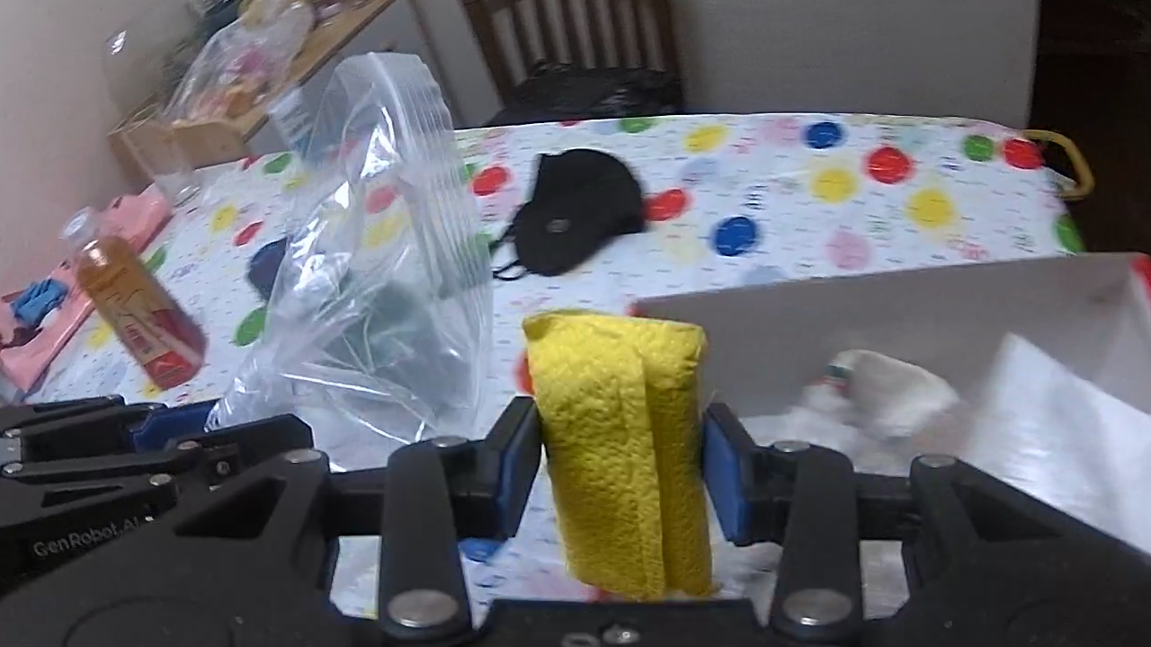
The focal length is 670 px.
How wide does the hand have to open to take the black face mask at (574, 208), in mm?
roughly 119 mm

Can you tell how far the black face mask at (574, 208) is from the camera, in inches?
Roughly 21.5 in from the viewpoint.

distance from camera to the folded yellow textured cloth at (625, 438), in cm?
The folded yellow textured cloth at (625, 438) sits about 12.8 cm away.

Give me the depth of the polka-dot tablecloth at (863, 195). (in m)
About 0.512 m.

